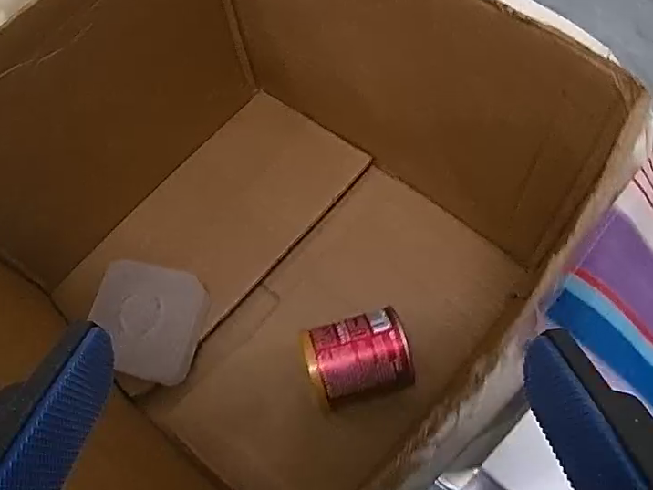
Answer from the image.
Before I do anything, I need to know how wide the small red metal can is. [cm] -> 6.2 cm
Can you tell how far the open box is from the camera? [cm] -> 33.7 cm
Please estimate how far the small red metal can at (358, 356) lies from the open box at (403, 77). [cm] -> 17.0 cm
